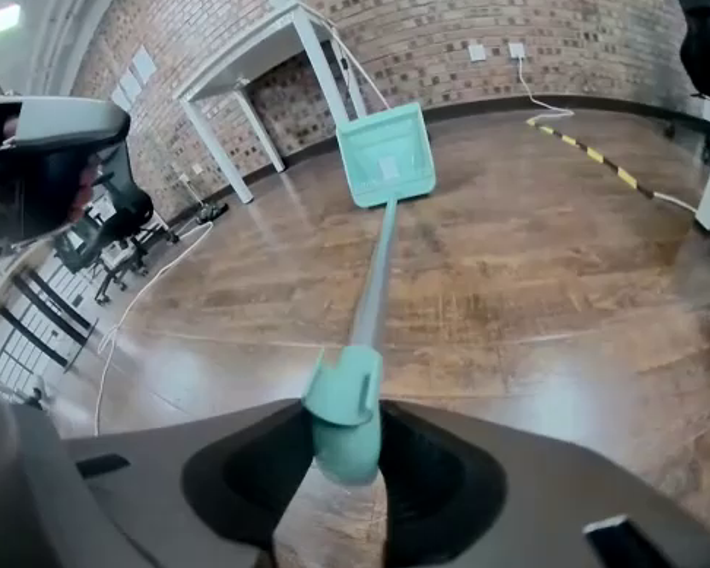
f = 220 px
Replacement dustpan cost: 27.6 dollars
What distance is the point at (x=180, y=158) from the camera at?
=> Approx. 1.521 m.
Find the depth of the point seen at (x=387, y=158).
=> Approx. 0.545 m.
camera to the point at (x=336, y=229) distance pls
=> Approx. 0.565 m.
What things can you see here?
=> A green dustpan with a long handle, a gripper, a light-coloured table, office chairs, cables, wall outlets and a brick wall.
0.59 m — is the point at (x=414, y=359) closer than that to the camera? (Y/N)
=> Y.
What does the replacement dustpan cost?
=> The replacement dustpan costs 27.6 dollars.
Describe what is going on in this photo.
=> A gripper is holding the handle of a mint green, long-handled dustpan above a brown wood-look floor. A light-coloured table stands in front of a brick wall, with office chairs off to the left. Cables run across the floor on both sides of the room.
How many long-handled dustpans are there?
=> Just one.
